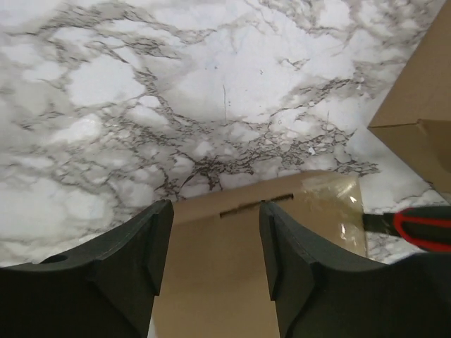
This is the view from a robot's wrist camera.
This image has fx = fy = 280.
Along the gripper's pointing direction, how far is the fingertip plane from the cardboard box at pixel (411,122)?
11.1 centimeters

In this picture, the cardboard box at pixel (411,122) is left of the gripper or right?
right

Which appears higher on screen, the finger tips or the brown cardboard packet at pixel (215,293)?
the finger tips

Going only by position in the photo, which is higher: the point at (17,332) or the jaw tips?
the jaw tips

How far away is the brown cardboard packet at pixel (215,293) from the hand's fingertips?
8.5 centimeters

